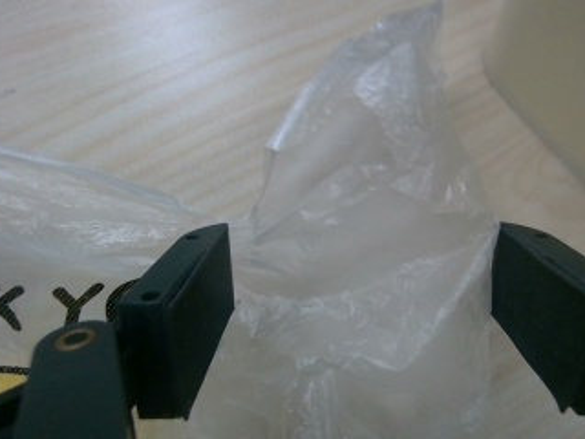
[request] How far does the camera sit from the point at [584, 178]? (Unit: cm)
[reply] 13.1 cm
[request] Where in the image can you see the bag?
[reply] [355, 275]
[request] What is the Euclidean distance between the point at [284, 419] and the point at [234, 302]? (Unit: cm)
[reply] 3.2 cm
